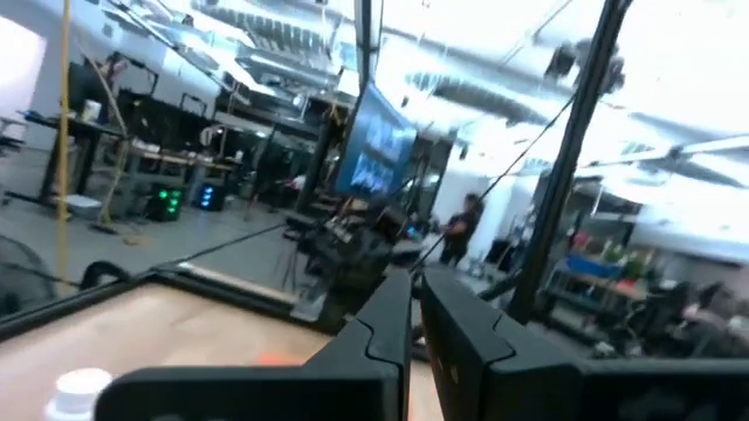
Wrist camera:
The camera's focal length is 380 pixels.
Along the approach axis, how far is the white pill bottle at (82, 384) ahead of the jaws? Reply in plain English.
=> Close to 5.6 inches.
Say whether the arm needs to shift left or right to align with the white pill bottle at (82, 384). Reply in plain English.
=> The answer is left.
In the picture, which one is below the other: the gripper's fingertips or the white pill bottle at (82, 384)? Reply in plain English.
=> In the picture, the white pill bottle at (82, 384) is below the gripper's fingertips.
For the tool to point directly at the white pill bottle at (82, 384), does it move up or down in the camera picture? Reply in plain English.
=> The gripper should go down.
